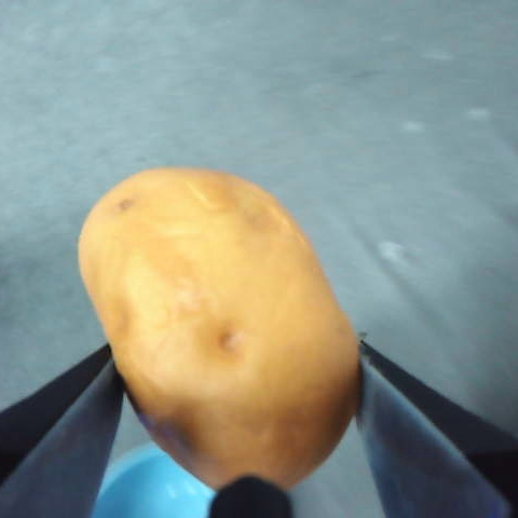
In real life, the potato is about 78 millimetres long.
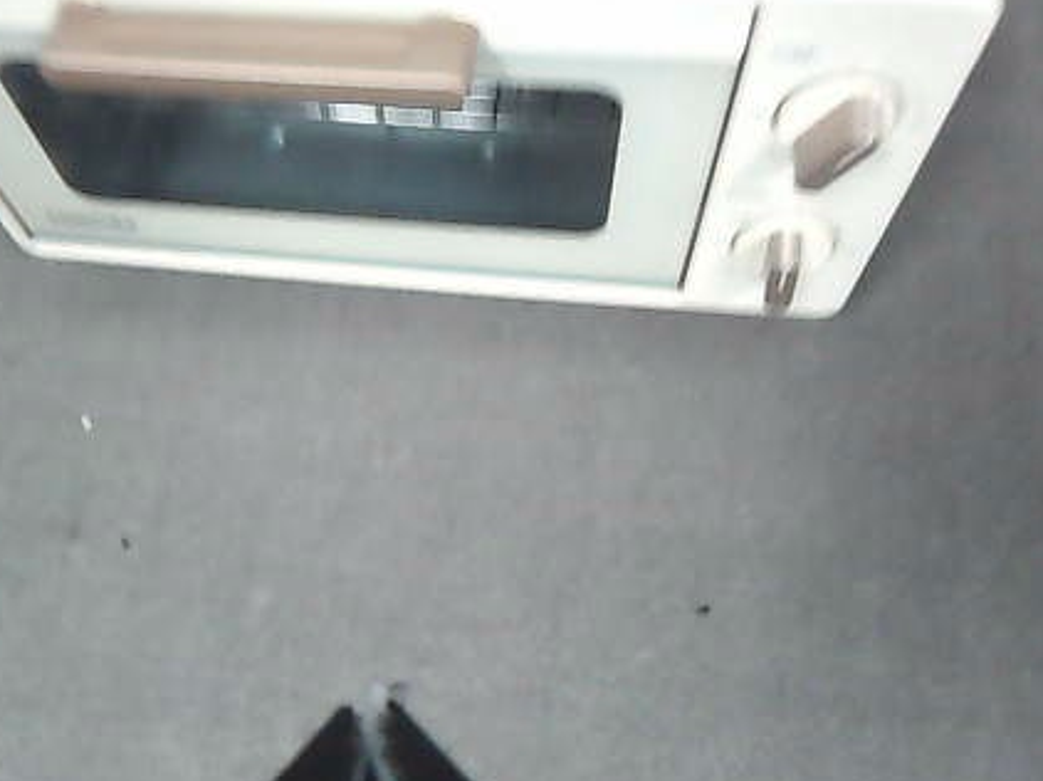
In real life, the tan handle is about 130 millimetres long.
